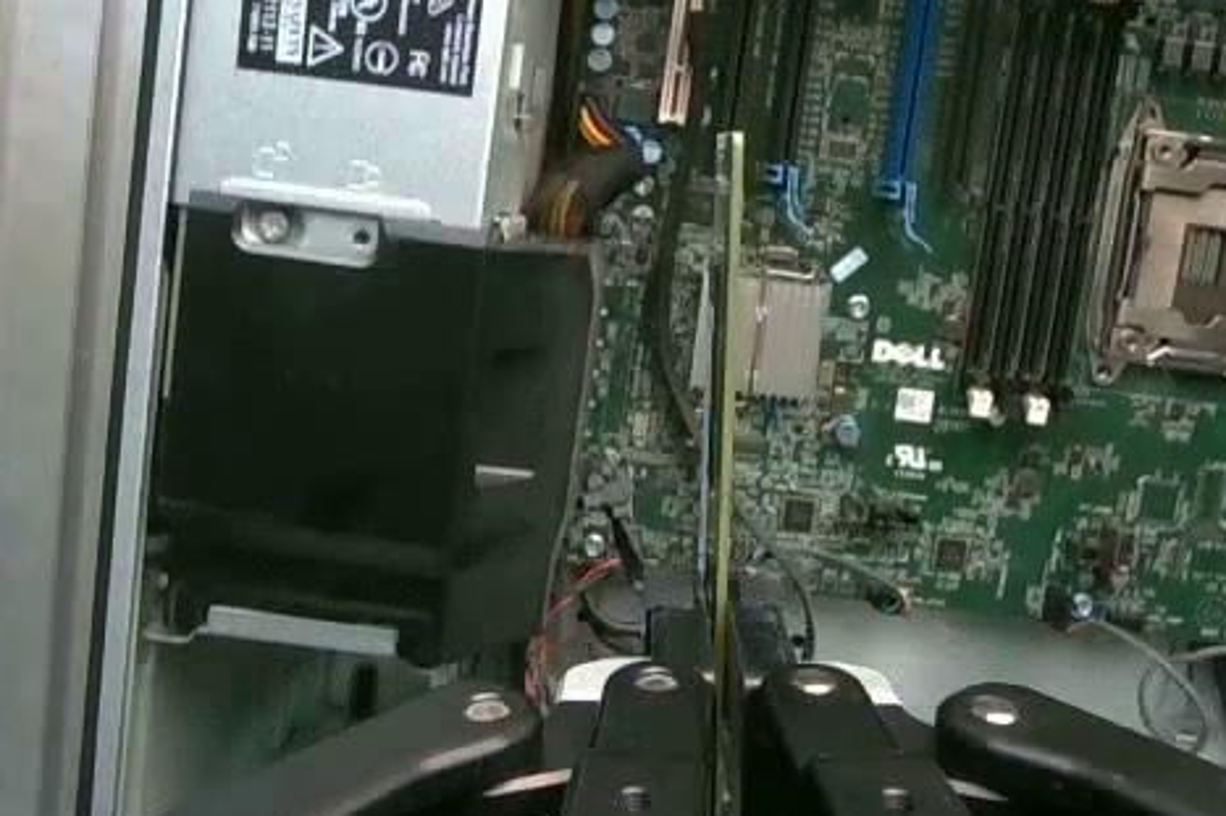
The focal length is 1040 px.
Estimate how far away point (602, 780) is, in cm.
8.9
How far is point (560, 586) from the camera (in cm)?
37.3
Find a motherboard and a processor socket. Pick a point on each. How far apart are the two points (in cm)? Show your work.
Motherboard: pixel (1033, 61), depth ≈ 36.6 cm
Processor socket: pixel (1203, 263), depth ≈ 37.3 cm
Offset in the image plane ≈ 9.7 cm
Depth offset = 37.3 − 36.6 = 0.7 cm
Distance = √(offset in the image plane² + depth offset²) = √(9.7² + 0.7²) = 9.7 cm
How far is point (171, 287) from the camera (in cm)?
22.3
